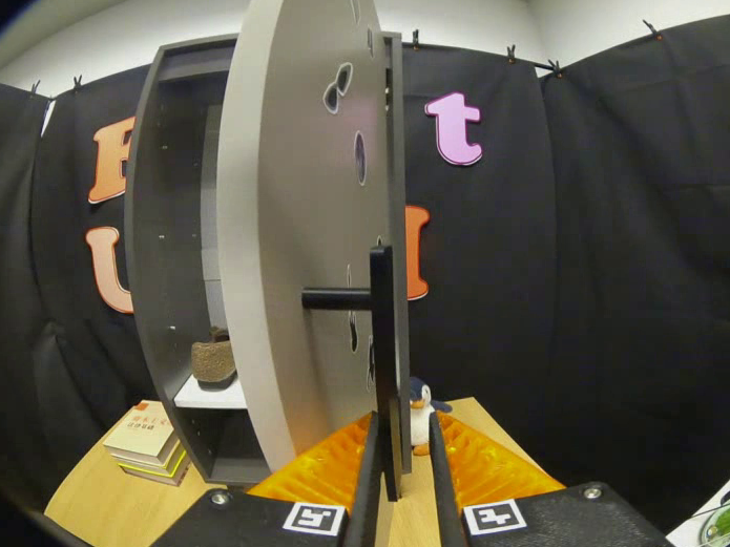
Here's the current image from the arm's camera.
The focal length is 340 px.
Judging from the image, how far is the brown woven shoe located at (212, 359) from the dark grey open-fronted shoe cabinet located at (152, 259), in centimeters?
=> Around 18.8 cm.
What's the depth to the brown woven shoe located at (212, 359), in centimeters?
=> Around 45.5 cm.
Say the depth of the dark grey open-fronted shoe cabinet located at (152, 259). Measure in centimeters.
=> Around 43.8 cm.
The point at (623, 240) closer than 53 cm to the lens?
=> No.
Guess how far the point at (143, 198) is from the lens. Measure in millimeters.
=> Around 402 mm.
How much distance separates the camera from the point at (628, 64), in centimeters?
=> Around 60.2 cm.
